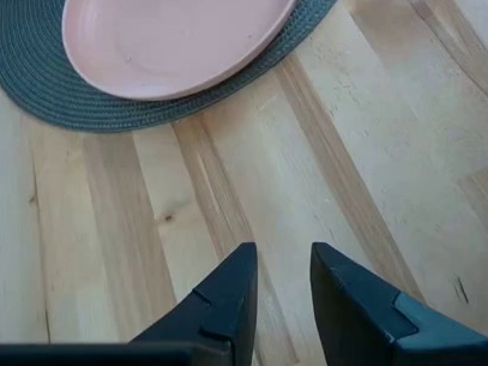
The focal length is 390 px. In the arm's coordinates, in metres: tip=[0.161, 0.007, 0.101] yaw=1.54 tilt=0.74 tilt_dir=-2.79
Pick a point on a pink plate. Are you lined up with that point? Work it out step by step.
Pink plate: at (158, 37)
Going straight down, the gripper lands at: (342, 295)
Error right in the image: about -0.121 m
Error up in the image: about 0.188 m
Image right, in the arm's axes = (cos(yaw), sin(yaw)) = (cos(1.54), sin(1.54)) = (0.031, 1.000)
Image up, in the arm's axes = (-sin(yaw), cos(yaw)) = (-1.000, 0.031)
Move = error right * image right + error up * image up = -0.121 * (0.031, 1.000) + 0.188 * (-1.000, 0.031) = (-0.192, -0.115) m
Goal = tip + move = (0.161, 0.007) + (-0.192, -0.115) = (-0.031, -0.108) m
Distance to move = sqrt((-0.192)^2 + (-0.115)^2) = 0.224 m
Lined up (within 0.02 m)? 0.224 >= 0.02, so no
